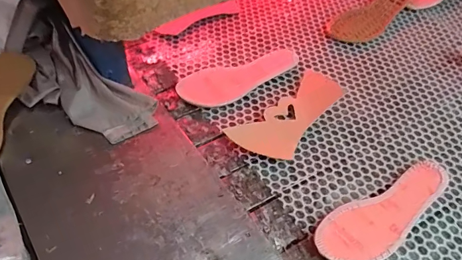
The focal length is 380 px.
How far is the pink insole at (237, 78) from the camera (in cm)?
65.4
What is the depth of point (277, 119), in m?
0.600
